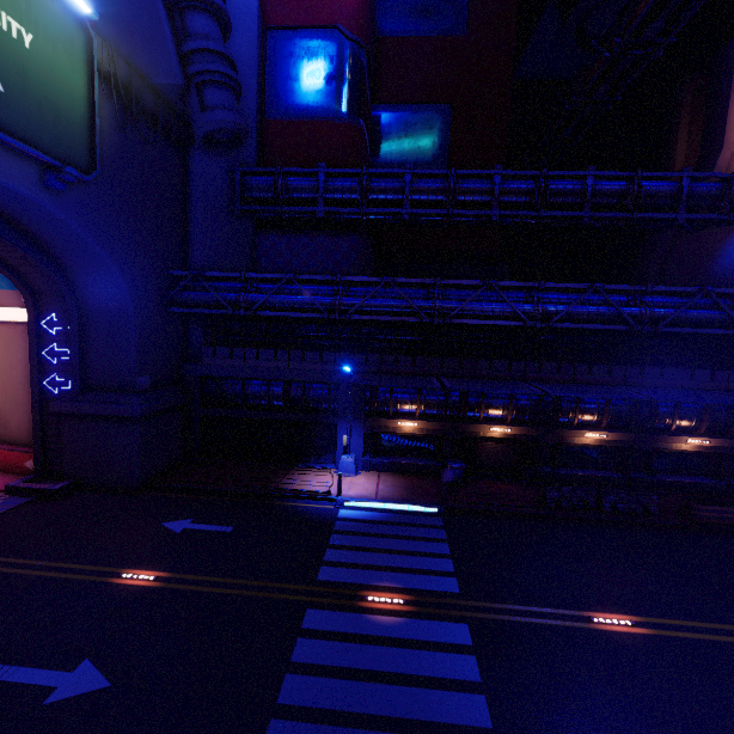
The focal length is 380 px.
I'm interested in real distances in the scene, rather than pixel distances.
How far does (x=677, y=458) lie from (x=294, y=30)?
111 feet

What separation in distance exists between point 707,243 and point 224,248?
33.4m

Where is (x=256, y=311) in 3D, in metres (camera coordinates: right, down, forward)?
(-5.77, -2.87, 19.98)

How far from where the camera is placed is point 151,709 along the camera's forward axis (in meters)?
7.87

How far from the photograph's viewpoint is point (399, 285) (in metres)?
21.4

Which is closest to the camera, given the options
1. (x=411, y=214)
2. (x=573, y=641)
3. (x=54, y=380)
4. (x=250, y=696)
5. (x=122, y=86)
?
(x=250, y=696)

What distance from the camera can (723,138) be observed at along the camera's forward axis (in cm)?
2665

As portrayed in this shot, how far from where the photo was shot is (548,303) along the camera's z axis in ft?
64.4

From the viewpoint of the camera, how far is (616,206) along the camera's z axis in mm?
22210

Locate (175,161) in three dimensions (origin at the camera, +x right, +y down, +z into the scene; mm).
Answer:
(-10303, -10980, 20680)

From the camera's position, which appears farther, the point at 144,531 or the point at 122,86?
the point at 122,86

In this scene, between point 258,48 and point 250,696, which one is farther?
point 258,48

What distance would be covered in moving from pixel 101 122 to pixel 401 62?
2492 cm

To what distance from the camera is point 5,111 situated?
11.2m

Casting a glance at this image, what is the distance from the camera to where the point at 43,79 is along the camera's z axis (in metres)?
12.4

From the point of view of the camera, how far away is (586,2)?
2943 cm

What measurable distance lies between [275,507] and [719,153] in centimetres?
3681

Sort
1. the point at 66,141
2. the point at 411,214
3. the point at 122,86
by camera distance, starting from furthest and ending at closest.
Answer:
the point at 411,214, the point at 122,86, the point at 66,141

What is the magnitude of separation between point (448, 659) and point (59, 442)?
19815mm

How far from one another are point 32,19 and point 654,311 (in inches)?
1034

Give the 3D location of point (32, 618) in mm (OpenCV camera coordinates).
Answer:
(-8955, 6753, 10157)

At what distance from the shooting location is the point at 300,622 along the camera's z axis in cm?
1044

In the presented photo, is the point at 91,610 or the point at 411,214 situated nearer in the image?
the point at 91,610
